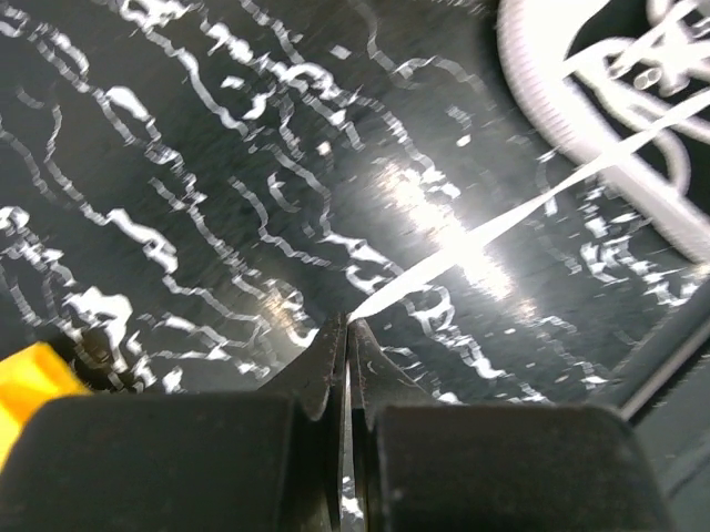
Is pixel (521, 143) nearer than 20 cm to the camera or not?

no

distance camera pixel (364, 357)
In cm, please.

10.3 cm

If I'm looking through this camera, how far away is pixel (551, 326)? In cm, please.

30.1 cm

